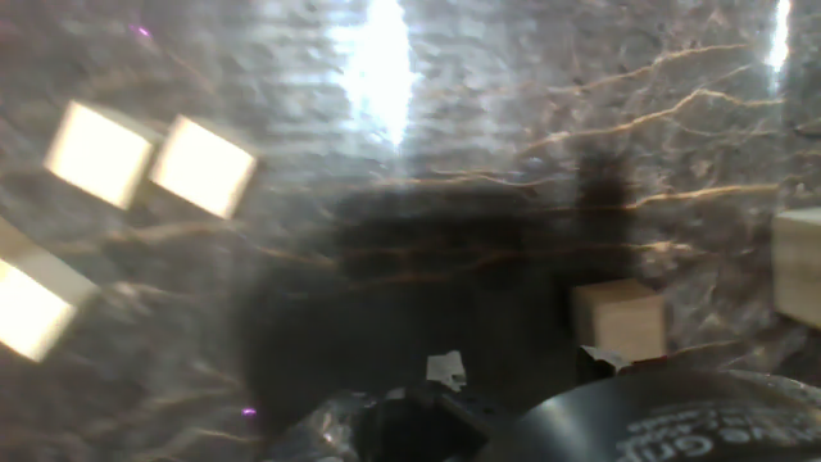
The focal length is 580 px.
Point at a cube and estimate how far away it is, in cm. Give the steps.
Position in the image: (617, 307)
Endpoints: (574, 320), (663, 320)
Span in the image = 663 − 574 = 89 px
Physical span ≈ 4.2 cm
Depth = focal length × physical span / span in the image = 580 × 4.2 / 89 = 27.4 cm
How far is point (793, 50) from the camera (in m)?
0.275
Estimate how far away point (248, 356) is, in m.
0.284
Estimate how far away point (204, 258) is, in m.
0.274
